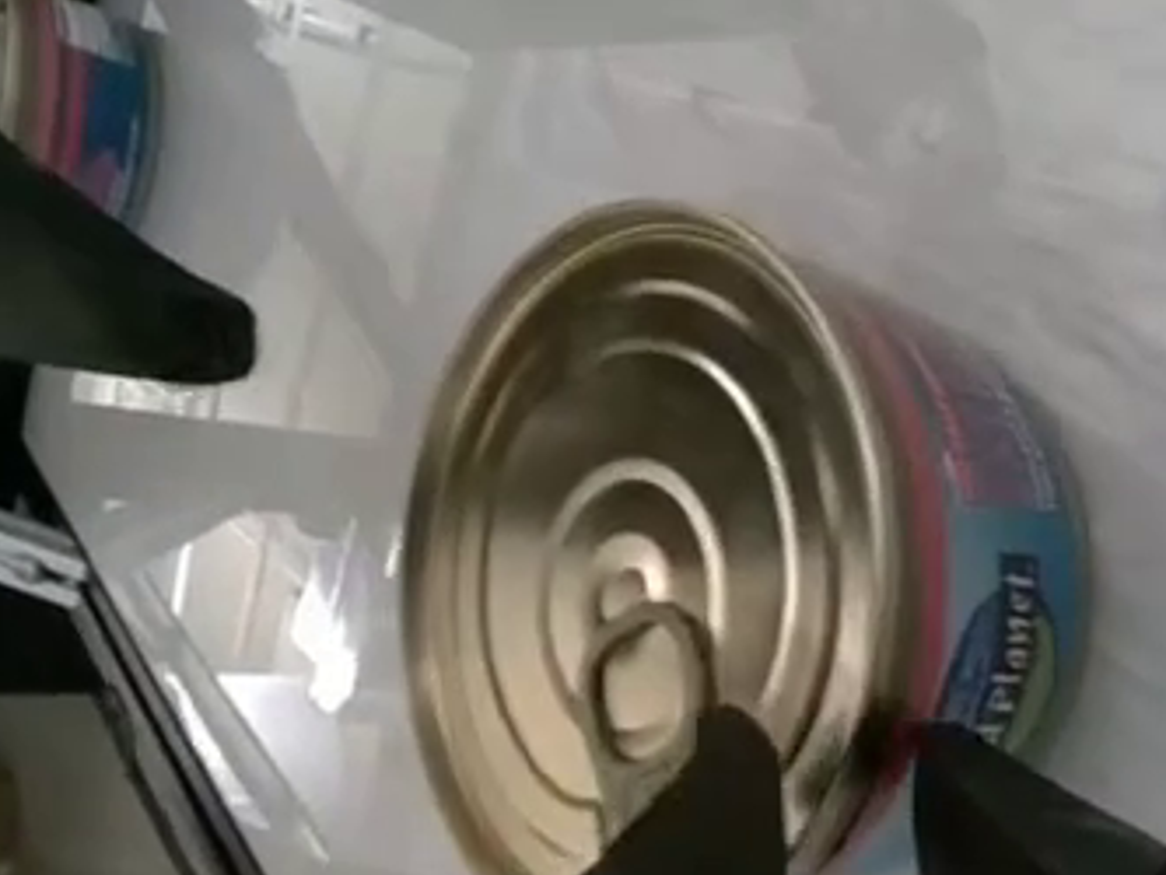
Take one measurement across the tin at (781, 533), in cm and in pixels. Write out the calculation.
True size: about 9.1 cm
Edges: (405, 568), (1074, 507)
Size in pixels = sqrt((1074 - 405)^2 + (568 - 507)^2) = 672 px
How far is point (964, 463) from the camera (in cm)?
12.0
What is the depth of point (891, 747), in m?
0.109
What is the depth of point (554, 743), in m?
0.136
